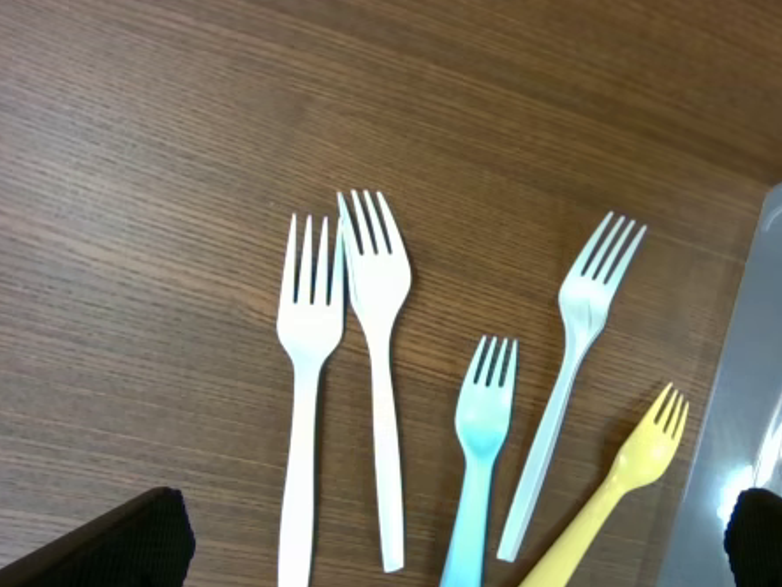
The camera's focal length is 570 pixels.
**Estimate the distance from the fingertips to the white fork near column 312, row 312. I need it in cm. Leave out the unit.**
16

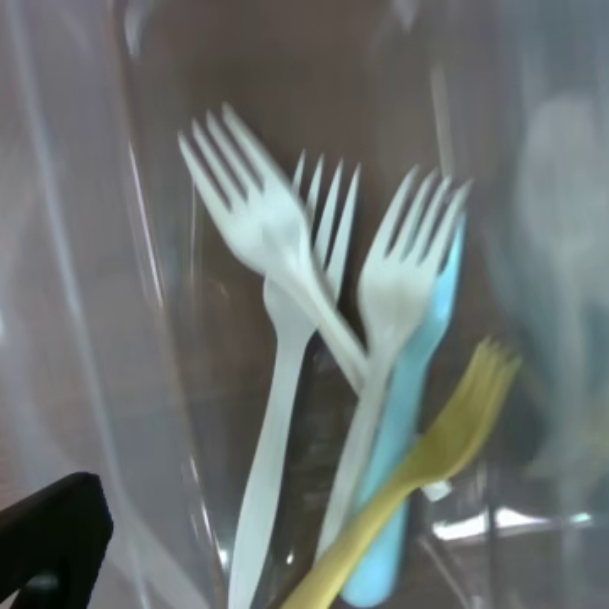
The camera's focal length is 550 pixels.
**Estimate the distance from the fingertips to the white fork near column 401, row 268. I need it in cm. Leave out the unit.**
12

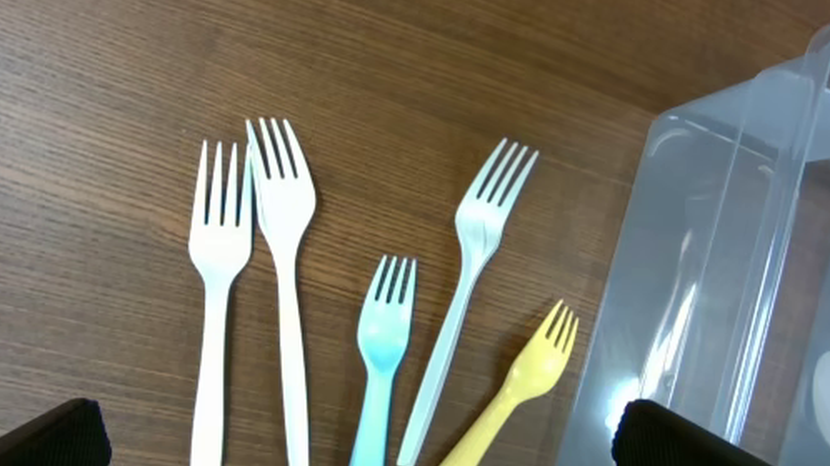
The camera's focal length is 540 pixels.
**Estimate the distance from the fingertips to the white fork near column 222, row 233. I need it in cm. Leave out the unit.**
16

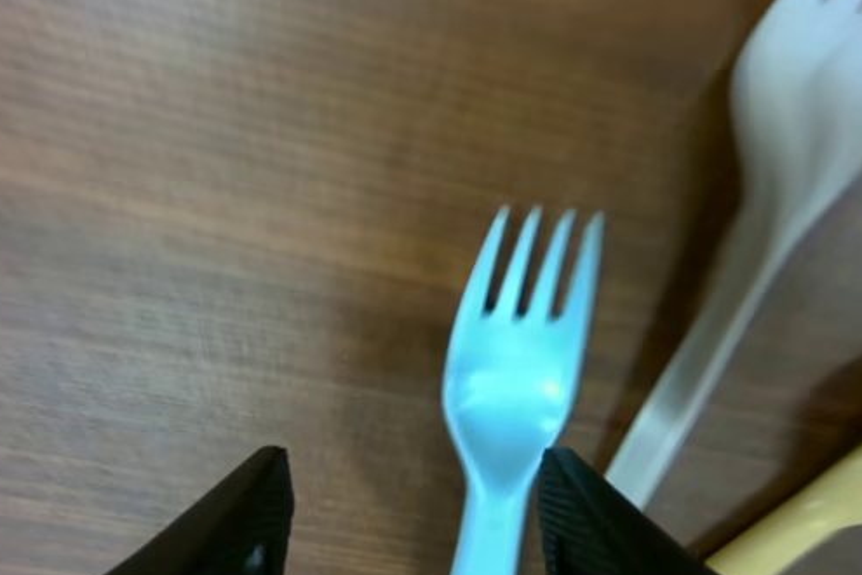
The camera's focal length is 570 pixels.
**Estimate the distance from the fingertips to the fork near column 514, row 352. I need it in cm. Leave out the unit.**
3

